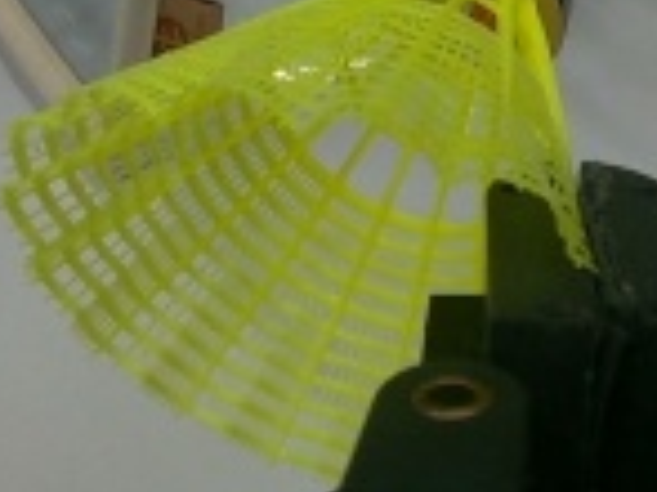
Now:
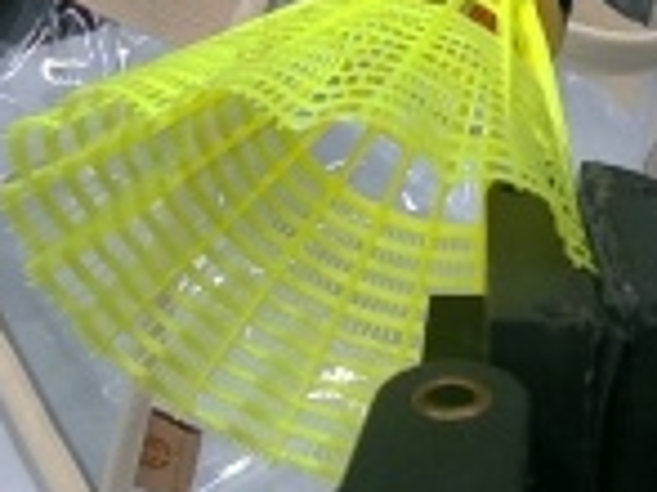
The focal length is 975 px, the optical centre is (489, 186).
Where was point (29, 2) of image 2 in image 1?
out of view
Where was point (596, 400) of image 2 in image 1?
on the gripper
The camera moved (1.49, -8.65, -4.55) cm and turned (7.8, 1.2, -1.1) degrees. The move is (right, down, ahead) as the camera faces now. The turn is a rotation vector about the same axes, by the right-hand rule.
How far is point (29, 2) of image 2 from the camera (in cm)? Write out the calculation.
In image 1: out of view, so can't triangulate
Estimated depth ≈ 38.8 cm
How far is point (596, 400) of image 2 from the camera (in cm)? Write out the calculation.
In image 1: it moves with the camera, so can't triangulate
Estimated depth ≈ 8.2 cm
